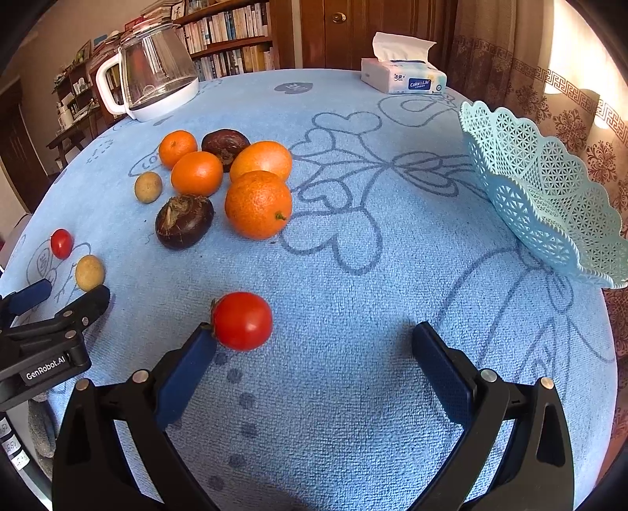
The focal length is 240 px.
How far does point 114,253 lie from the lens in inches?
5.65

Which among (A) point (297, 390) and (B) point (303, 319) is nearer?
(A) point (297, 390)

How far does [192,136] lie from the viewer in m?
0.19

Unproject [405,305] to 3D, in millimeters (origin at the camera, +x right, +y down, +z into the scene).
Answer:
(48, 25, 115)

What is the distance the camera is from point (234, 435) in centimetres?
8.0

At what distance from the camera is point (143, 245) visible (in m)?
0.15

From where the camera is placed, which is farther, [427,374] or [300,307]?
[300,307]

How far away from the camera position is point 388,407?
8.7 cm

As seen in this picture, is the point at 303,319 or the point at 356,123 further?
the point at 356,123

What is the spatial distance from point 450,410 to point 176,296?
145 millimetres

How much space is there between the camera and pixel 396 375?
9.6cm

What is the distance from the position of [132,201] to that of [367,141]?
0.757ft

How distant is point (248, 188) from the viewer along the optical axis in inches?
4.70

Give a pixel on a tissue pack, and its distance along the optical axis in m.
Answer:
(404, 77), 0.277 m

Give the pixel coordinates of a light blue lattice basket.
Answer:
(550, 189)

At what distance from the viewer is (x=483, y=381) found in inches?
2.18

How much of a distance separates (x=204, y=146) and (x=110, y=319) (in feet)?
0.48

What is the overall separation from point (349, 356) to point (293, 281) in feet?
0.16

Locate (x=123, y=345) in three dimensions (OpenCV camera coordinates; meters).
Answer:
(-0.111, 0.052, 0.103)
